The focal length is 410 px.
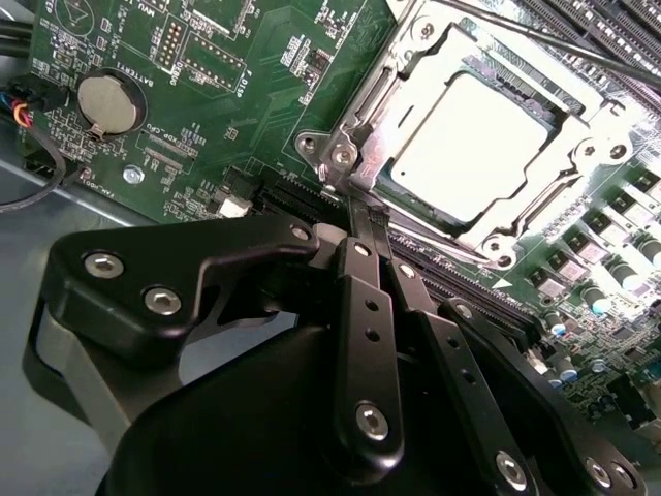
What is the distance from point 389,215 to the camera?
0.157 m

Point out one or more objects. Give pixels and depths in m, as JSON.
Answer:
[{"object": "green motherboard", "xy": [208, 124], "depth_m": 0.147}, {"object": "cpu cover", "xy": [563, 181], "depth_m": 0.147}]

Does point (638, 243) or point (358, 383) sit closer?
point (358, 383)

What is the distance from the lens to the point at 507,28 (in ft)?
0.402

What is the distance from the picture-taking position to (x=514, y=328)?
18.8 cm

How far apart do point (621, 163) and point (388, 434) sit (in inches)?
5.49

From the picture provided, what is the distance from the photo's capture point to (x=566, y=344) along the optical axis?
0.639ft

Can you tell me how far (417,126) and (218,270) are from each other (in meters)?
0.084

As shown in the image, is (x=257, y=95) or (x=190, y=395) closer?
(x=190, y=395)

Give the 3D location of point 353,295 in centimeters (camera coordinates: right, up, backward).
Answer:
(0.6, -1.1, -9.4)

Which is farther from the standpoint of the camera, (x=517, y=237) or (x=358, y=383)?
(x=517, y=237)

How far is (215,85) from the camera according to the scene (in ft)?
0.455

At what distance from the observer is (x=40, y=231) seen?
14.1 cm

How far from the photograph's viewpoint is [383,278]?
123mm

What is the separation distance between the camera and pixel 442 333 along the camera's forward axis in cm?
9.5

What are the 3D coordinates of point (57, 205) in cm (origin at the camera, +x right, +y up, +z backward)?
(-10.3, 1.5, -15.3)

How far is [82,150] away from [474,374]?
0.156 metres

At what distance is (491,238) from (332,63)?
0.287 ft
